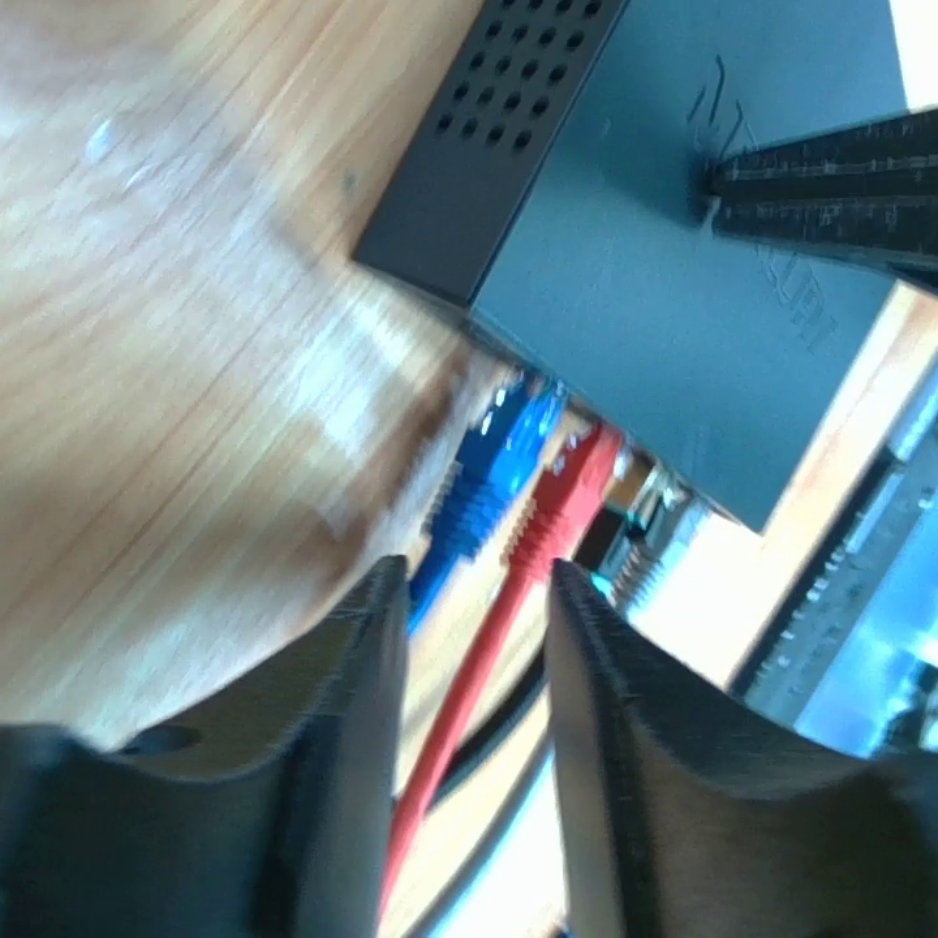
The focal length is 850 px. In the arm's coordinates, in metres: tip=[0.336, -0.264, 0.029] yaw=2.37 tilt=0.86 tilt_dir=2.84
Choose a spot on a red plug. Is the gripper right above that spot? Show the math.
Red plug: pixel (572, 489)
Going straight down, the gripper lands at: (453, 570)
Error right in the image ≈ 0.029 m
Error up in the image ≈ 0.006 m
Image right, in the arm's axes = (cos(yaw), sin(yaw)) = (cos(2.37), sin(2.37)) = (-0.717, 0.697)
Image up, in the arm's axes = (-sin(yaw), cos(yaw)) = (-0.697, -0.717)
Move = error right * image right + error up * image up = 0.029 * (-0.717, 0.697) + 0.006 * (-0.697, -0.717) = (-0.025, 0.016) m
Target = tip + move = (0.336, -0.264) + (-0.025, 0.016) = (0.311, -0.248) m
Distance to move = sqrt((-0.025)^2 + 0.016^2) = 0.030 m
Lined up (within 0.02 m)? 0.030 >= 0.02, so no
